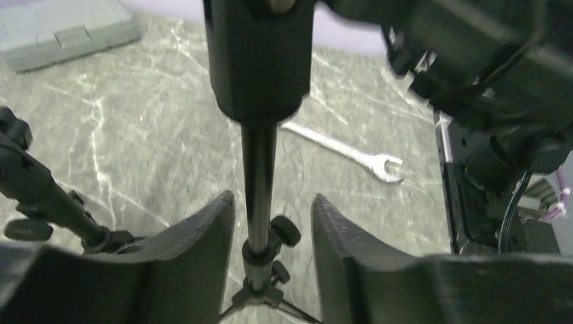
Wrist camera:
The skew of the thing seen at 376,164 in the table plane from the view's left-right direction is 21°.
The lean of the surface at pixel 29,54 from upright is 1°.
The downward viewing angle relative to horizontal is 54°.
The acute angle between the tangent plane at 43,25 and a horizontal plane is 2°.
